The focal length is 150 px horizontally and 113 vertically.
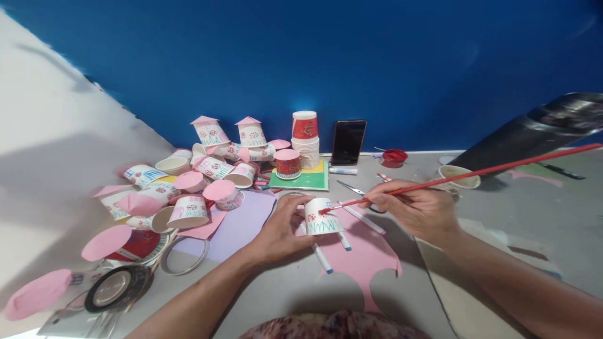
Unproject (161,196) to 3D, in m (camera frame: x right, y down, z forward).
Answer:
(-0.270, 0.067, 0.303)

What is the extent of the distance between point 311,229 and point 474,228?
12.72 inches

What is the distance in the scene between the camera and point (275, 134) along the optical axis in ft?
1.404

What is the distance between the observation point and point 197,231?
318 millimetres

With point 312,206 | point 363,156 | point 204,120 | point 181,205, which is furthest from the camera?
point 363,156

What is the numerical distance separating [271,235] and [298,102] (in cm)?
42.0

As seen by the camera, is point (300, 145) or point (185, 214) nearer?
point (185, 214)

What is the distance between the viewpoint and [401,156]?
1.405 feet

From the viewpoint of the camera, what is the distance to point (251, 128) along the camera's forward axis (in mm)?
348

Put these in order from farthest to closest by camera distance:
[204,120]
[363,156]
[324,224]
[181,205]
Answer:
1. [363,156]
2. [204,120]
3. [181,205]
4. [324,224]

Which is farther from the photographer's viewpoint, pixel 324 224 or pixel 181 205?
pixel 181 205

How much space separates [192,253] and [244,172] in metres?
0.232

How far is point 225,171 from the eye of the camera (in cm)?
35.7

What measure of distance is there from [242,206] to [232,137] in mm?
246

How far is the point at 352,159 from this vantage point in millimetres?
487

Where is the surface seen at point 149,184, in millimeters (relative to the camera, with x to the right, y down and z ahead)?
(-321, 39, 330)

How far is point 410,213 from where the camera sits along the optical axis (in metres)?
0.172

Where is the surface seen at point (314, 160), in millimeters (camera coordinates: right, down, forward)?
(52, -38, 421)

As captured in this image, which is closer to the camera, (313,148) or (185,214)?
(185,214)

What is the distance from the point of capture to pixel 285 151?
37.0cm

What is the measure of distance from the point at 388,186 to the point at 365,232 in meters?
0.186

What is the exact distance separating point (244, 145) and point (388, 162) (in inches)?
15.69

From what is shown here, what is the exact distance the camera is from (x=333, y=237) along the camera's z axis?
300 millimetres
